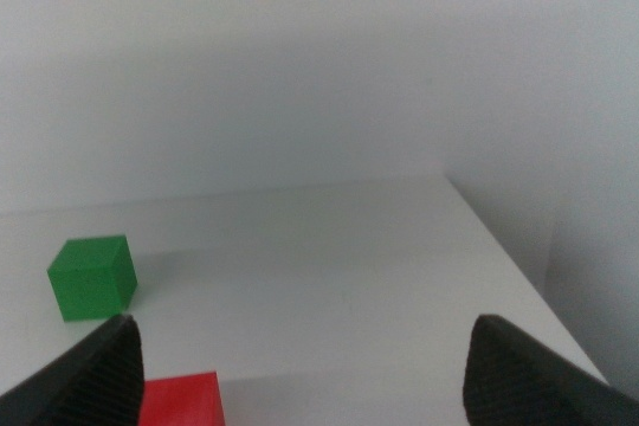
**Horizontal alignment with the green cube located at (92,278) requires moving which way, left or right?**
Left

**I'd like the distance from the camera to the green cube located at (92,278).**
42.8 cm

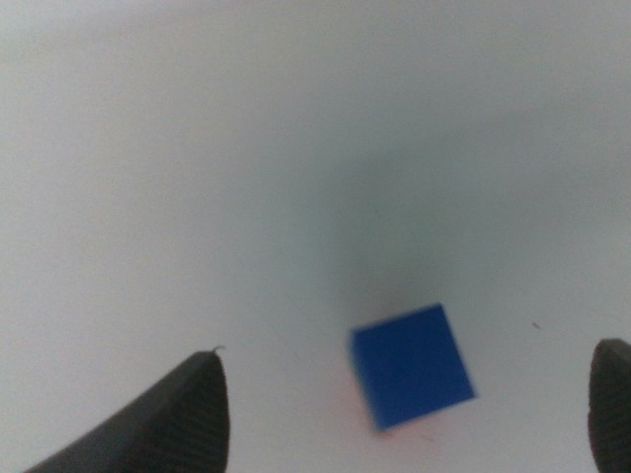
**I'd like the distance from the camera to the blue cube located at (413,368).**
29.6 cm

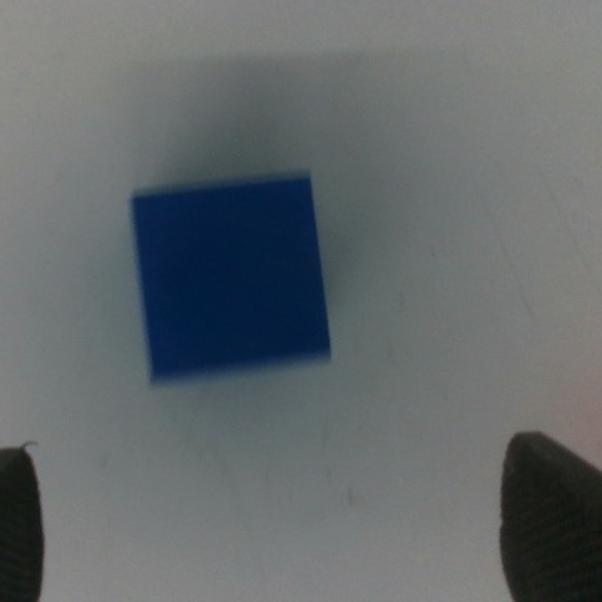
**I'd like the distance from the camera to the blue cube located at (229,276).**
20.1 cm

